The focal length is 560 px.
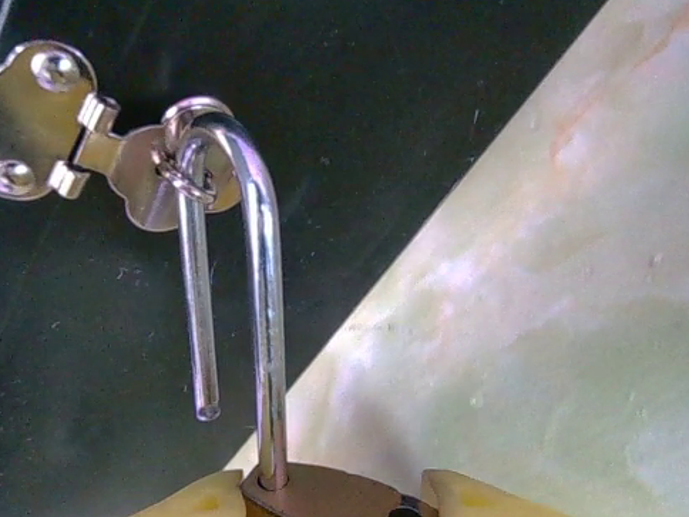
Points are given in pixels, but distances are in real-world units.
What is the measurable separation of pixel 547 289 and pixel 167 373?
85mm

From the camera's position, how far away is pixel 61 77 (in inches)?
2.78

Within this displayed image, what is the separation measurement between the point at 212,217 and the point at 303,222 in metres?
0.017

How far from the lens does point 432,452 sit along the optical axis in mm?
108

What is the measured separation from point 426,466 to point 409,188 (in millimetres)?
55

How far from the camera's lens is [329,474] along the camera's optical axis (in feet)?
0.296

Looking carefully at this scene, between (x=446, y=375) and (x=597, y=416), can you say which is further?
(x=446, y=375)

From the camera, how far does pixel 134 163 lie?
0.080 meters

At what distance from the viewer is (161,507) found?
77 millimetres

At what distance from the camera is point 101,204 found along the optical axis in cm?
9.0

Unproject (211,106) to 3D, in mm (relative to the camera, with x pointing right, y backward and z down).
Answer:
(-19, -82, -22)

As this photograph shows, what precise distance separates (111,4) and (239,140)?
0.022 meters

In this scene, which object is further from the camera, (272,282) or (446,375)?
(446,375)

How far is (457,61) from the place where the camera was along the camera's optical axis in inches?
3.80

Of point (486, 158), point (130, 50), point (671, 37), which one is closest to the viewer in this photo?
point (130, 50)

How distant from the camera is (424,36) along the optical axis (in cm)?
9.0

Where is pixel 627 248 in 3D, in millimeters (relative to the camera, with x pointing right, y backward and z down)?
(46, -91, -2)

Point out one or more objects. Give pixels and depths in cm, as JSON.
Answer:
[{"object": "shackle", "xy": [258, 272], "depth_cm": 7.6}, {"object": "clasp", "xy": [49, 130], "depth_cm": 7.4}]
